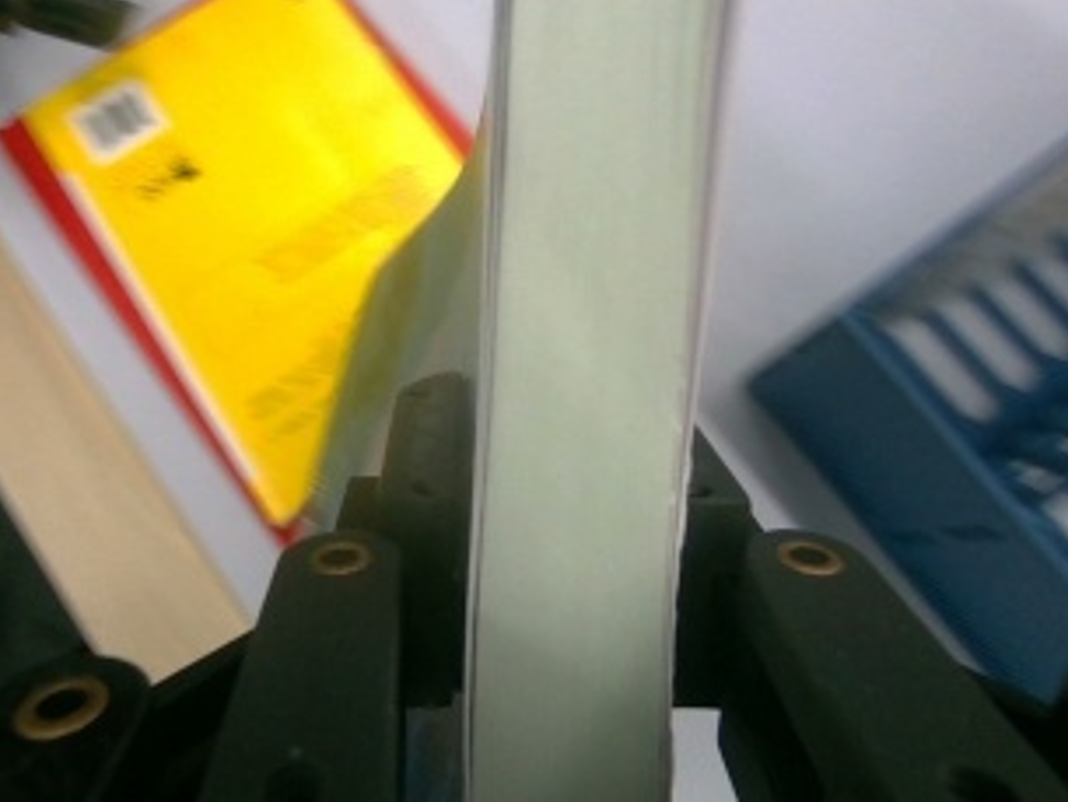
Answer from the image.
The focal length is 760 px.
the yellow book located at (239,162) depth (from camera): 325 mm
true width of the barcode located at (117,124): 34 mm
